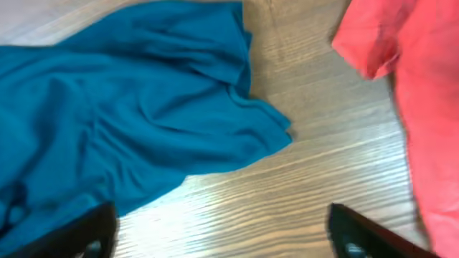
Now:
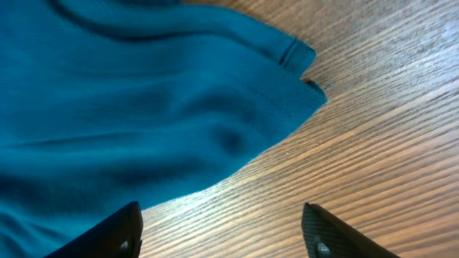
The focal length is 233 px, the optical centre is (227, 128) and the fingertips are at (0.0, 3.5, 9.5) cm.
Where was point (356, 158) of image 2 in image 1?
[301, 174]
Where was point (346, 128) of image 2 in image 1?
[299, 157]
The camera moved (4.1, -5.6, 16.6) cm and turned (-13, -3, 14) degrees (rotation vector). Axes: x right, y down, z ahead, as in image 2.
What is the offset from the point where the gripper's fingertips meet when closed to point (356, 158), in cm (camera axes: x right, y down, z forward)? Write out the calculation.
Same point in image 1: (301, 174)
Lens distortion: small
Corrected for the turn = (301, 174) rotated by (13, 3, -14) degrees = (316, 101)
Disparity in y = 101 - 158 = -57 px
Pixels from centre = 101 - 128 = -27 px
Depth = (focal length * move down - pixels from centre * move ahead) / disparity = (233 * (-5.6) - (-27) * 16.6) / (-57) = (-1304.8 - (-448.2)) / (-57) = -856.6 / (-57) = 15.0 cm
Right of the camera = (x - centre x) * depth / focal length = (356 - 227) * 15.0 / 233 = 8.3 cm
Down from the camera = (y - centre y) * depth / focal length = (158 - 128) * 15.0 / 233 = 1.9 cm
Offset = (right, down, depth) - fingertips = (8.3, 1.9, 15.0) - (0.0, 3.5, 9.5) = (8.3, -1.6, 5.5) cm
If I closed now, would that point be between the fingertips? no
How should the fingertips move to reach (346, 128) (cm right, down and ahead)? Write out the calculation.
Same point in image 1: (299, 157)
Lens distortion: small
Corrected for the turn = (299, 157) rotated by (13, 3, -14) degrees = (312, 84)
Disparity in y = 84 - 128 = -44 px
Pixels from centre = 84 - 128 = -44 px
Depth = (focal length * move down - pixels from centre * move ahead) / disparity = (233 * (-5.6) - (-44) * 16.6) / (-44) = (-1304.8 - (-730.4)) / (-44) = -574.4 / (-44) = 13.1 cm
Right of the camera = (x - centre x) * depth / focal length = (346 - 227) * 13.1 / 233 = 6.7 cm
Down from the camera = (y - centre y) * depth / focal length = (128 - 128) * 13.1 / 233 = 0.0 cm
Offset = (right, down, depth) - fingertips = (6.7, 0.0, 13.1) - (0.0, 3.5, 9.5) = (6.7, -3.5, 3.6) cm
If I closed now, would that point be between the fingertips? no
